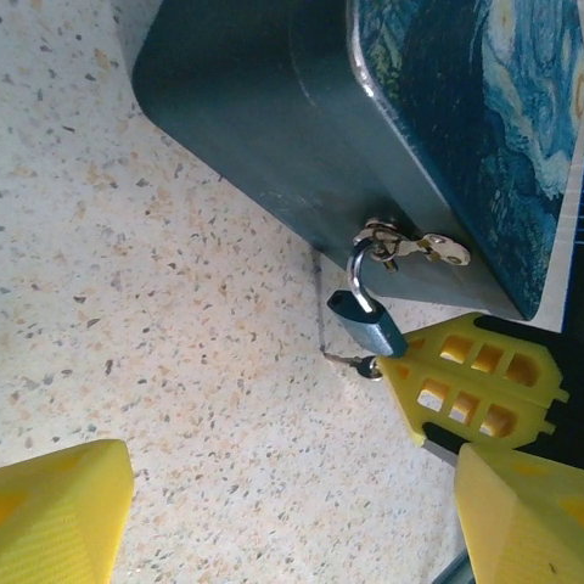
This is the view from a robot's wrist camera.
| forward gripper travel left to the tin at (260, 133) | 5.7 centimetres |
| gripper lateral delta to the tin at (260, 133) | left: 0.9 centimetres |
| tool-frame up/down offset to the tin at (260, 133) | up: 5.4 centimetres |
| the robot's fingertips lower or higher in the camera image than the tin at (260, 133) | lower |
